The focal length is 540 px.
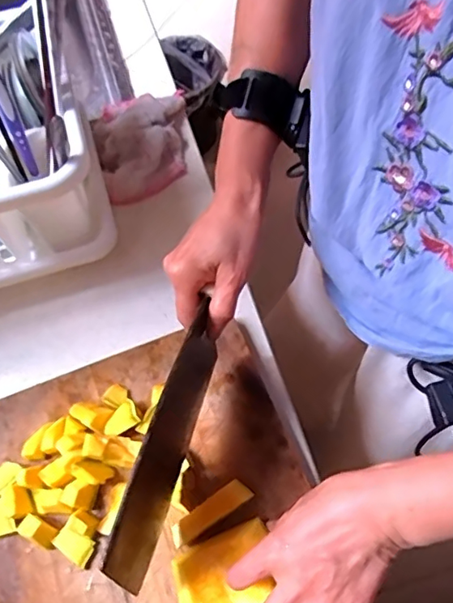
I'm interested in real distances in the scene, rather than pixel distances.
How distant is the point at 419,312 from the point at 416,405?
0.627 feet

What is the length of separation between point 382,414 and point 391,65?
1.244 ft

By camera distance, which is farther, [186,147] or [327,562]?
[186,147]

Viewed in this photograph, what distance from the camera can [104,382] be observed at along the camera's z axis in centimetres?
50.3

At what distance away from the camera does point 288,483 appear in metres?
0.458

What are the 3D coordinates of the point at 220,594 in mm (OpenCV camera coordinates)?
(-5, 220, 399)

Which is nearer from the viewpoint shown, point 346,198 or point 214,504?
point 346,198

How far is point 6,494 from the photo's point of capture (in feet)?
1.440

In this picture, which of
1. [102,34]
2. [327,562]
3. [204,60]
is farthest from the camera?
[204,60]

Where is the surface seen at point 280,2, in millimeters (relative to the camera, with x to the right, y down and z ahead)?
(38, -212, 386)

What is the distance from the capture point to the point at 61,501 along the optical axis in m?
0.429

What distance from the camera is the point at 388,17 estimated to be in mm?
243

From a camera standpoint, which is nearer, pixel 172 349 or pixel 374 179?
pixel 374 179

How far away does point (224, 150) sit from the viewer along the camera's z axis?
1.340 feet

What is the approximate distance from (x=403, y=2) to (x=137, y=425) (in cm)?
36.5

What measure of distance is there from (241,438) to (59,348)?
0.213 metres

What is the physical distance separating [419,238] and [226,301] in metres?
0.148

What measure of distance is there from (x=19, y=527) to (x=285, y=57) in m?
0.423

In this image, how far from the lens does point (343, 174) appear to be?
31.7 cm

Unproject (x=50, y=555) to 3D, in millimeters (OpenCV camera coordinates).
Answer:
(-146, 211, 439)

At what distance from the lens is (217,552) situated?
0.413 meters

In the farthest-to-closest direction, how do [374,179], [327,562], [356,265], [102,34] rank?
[102,34] → [356,265] → [327,562] → [374,179]

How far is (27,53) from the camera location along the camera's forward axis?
508 millimetres
